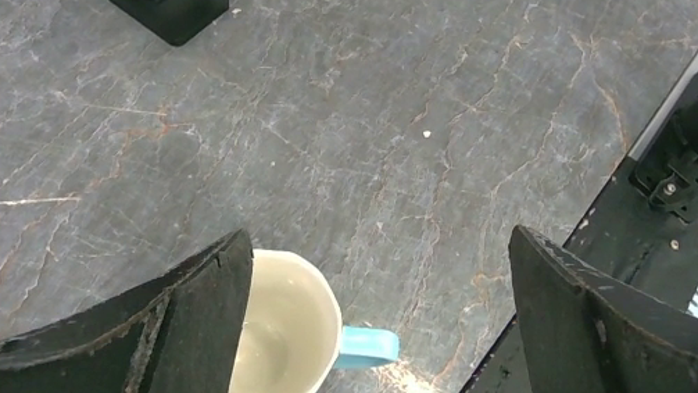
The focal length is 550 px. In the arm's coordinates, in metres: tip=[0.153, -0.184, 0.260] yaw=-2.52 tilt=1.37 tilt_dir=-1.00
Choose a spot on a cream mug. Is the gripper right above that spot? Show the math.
Cream mug: pixel (293, 338)
Going straight down, the gripper lands at: (316, 345)
Error right in the image ≈ -0.010 m
Error up in the image ≈ 0.013 m
Image right, in the arm's axes = (cos(yaw), sin(yaw)) = (cos(-2.52), sin(-2.52)) = (-0.813, -0.582)
Image up, in the arm's axes = (-sin(yaw), cos(yaw)) = (0.582, -0.813)
Move = error right · image right + error up · image up = -0.010 · (-0.813, -0.582) + 0.013 · (0.582, -0.813) = (0.016, -0.005) m
New position = tip + move = (0.153, -0.184) + (0.016, -0.005) = (0.169, -0.189) m
Length of the move = √(0.016² + (-0.005)²) = 0.017 m
Lined up (within 0.02 m)? 0.017 < 0.02, so yes
